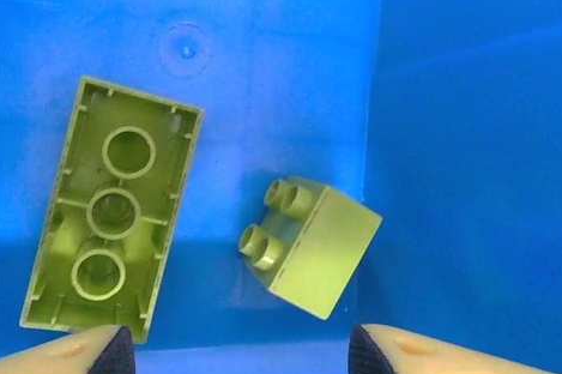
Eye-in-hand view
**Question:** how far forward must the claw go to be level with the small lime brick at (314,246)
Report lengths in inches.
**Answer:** around 1.3 inches

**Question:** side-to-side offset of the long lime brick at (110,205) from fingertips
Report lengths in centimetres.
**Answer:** left 3.3 centimetres

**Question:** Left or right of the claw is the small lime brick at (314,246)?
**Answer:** right

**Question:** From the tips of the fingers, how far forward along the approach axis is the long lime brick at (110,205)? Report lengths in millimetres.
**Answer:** around 37 millimetres

